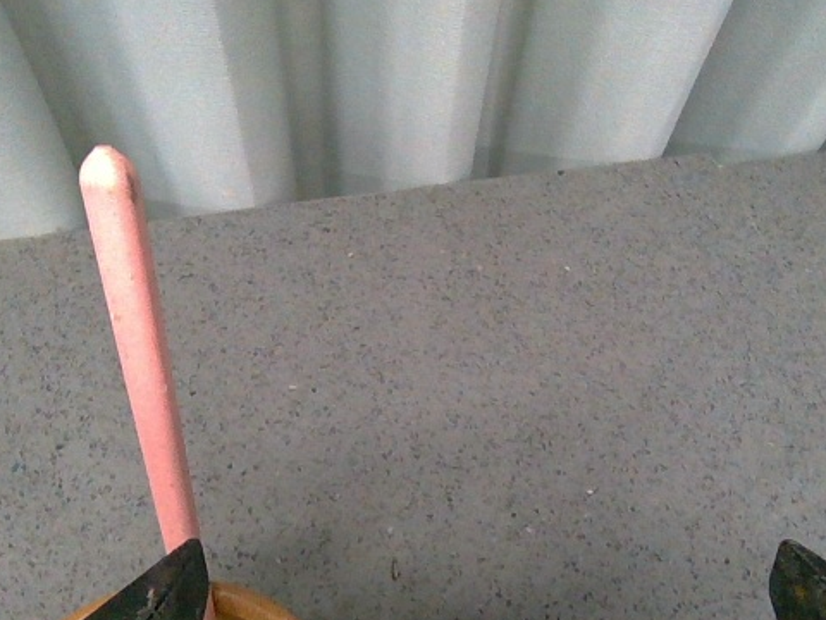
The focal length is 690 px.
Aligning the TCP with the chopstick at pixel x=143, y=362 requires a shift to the left.
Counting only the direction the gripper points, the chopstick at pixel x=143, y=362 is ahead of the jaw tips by 2.4 centimeters.
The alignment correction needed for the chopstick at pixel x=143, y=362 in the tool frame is 5.3 centimeters to the left and 2.0 centimeters up.
